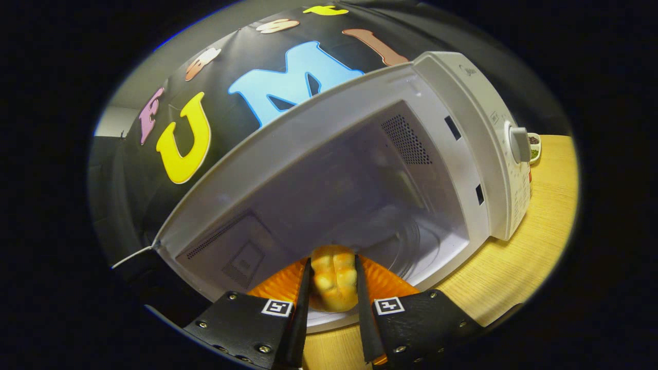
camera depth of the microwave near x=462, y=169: 4.5 inches
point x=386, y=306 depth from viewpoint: 2.3 inches
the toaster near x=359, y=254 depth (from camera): Not in view
